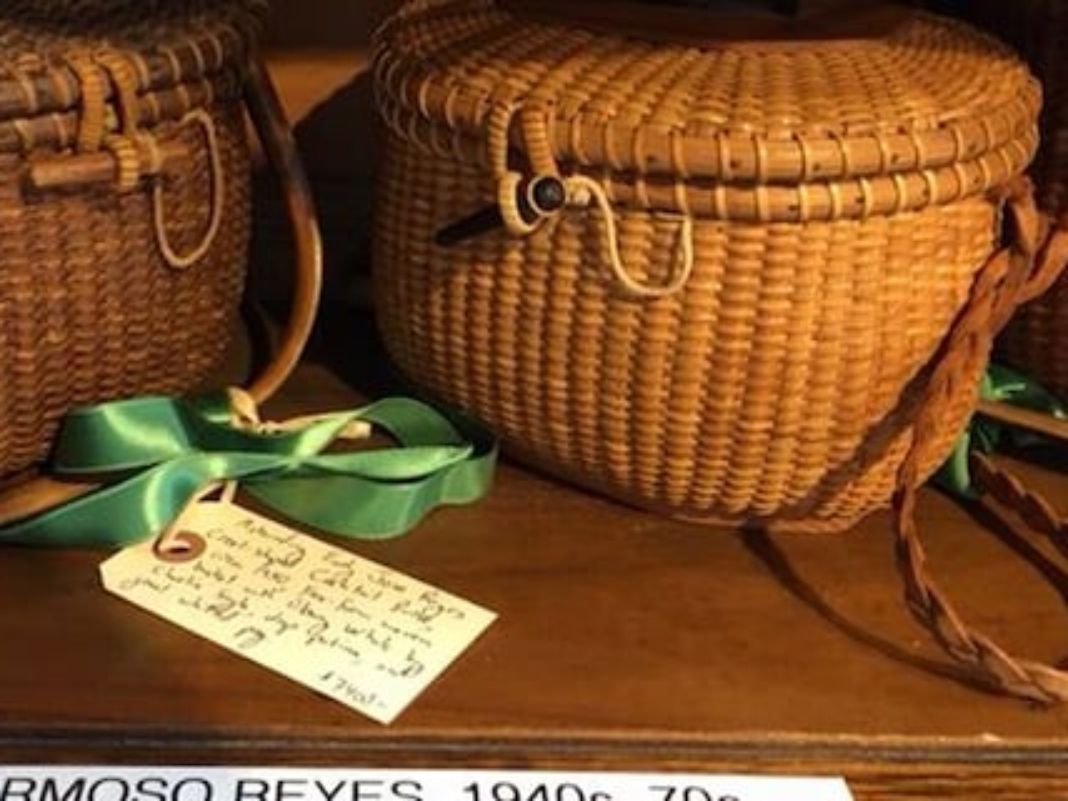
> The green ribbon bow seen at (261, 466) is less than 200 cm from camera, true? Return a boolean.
true
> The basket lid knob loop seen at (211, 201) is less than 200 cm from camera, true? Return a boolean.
true
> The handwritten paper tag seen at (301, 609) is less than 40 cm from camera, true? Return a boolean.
false
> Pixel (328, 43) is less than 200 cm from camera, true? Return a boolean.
true
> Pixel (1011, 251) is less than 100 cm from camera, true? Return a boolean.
true
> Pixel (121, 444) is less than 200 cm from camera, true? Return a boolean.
true
